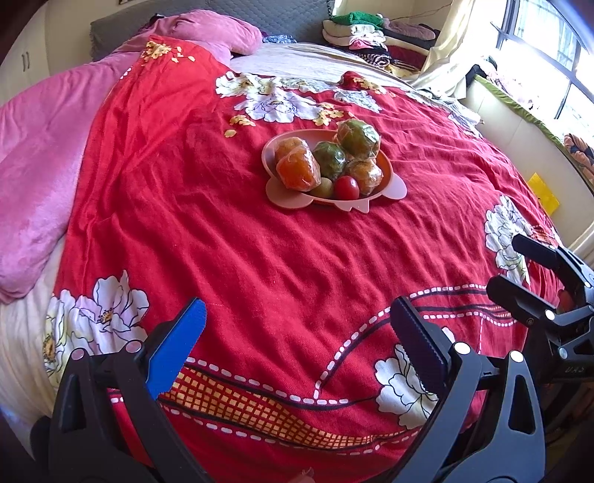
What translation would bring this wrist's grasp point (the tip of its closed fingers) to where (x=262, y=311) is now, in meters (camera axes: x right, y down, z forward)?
(-0.023, 0.016, 0.019)

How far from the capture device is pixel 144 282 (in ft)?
0.467

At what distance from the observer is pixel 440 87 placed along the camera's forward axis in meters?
1.193

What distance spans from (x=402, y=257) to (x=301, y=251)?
94 mm

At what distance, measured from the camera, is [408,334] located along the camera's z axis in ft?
0.284

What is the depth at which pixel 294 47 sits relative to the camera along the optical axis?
104.9 centimetres

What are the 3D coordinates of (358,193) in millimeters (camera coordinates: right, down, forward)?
(64, -46, 228)

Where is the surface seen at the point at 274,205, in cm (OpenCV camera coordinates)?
(-2.1, -3.0, 21.0)

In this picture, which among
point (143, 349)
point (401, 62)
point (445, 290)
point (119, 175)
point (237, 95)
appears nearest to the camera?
point (143, 349)

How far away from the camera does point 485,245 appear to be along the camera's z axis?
20.8 cm

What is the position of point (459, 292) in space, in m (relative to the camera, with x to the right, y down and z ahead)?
(0.157, 0.053, 0.177)

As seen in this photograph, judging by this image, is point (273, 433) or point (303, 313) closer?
point (273, 433)

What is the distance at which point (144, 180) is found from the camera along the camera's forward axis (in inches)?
8.57

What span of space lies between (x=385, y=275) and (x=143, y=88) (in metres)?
0.394

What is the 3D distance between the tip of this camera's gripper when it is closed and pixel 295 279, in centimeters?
4.4

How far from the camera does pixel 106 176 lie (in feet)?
0.675

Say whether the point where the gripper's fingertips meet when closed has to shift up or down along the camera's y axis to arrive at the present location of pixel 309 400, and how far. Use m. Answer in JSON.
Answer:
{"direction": "down", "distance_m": 0.067}

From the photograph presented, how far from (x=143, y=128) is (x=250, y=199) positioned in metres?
0.208

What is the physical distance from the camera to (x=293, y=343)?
14.2 centimetres

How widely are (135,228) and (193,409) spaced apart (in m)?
0.161

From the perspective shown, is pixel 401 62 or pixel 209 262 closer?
pixel 209 262

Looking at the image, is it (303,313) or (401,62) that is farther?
(401,62)

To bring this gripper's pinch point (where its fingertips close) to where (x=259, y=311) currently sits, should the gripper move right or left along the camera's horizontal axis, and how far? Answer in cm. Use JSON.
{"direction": "left", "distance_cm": 2.5}

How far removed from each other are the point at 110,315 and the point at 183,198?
13.5 centimetres

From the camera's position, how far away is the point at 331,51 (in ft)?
3.434

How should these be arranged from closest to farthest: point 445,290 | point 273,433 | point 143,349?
point 143,349, point 273,433, point 445,290

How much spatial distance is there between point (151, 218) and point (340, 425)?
0.748 feet
